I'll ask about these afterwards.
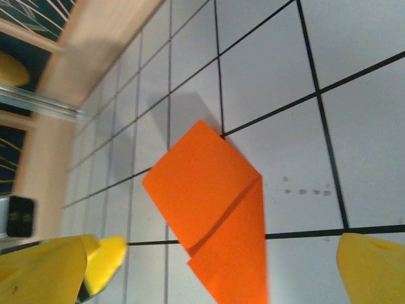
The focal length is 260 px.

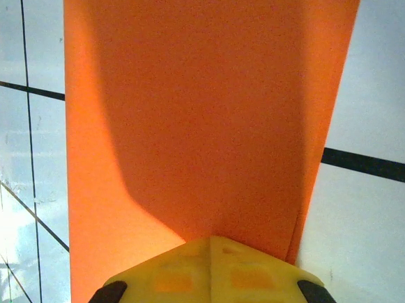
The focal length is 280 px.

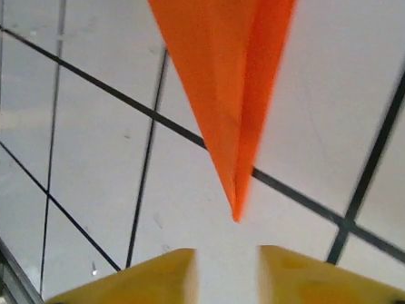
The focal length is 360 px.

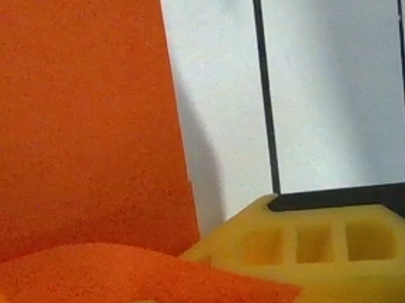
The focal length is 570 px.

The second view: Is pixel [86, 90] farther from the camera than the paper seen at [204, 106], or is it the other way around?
pixel [86, 90]

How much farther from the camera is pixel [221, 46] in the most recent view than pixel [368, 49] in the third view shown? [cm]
5.5

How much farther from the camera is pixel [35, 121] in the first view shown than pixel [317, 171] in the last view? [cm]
58.2

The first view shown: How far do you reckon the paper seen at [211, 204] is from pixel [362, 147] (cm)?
13.0

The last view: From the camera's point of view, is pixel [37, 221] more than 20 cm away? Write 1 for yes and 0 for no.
0

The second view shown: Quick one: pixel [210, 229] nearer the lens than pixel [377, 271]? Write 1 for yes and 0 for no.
0

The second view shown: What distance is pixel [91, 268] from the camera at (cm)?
16.1

